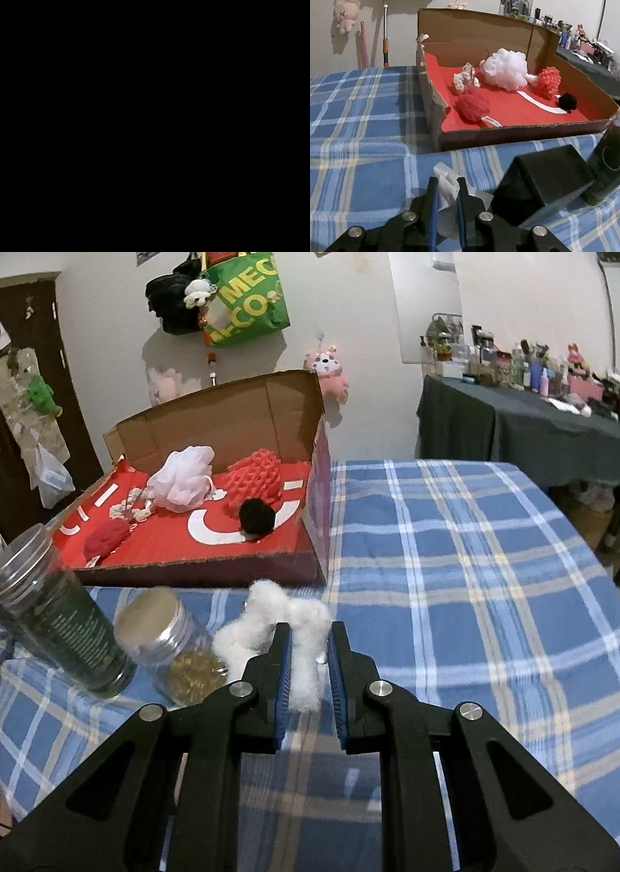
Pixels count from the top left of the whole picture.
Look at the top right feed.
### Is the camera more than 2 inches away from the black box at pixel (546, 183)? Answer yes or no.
Yes.

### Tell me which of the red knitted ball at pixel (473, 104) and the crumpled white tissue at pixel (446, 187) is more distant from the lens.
That would be the red knitted ball.

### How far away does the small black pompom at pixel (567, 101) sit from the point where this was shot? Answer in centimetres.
Around 31.6 centimetres.

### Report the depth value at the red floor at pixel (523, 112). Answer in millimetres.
The camera is 284 millimetres from the red floor at pixel (523, 112).

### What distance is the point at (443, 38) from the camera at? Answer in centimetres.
I'd estimate 34.7 centimetres.

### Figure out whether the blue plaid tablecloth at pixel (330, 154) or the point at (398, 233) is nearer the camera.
Should be the point at (398, 233).

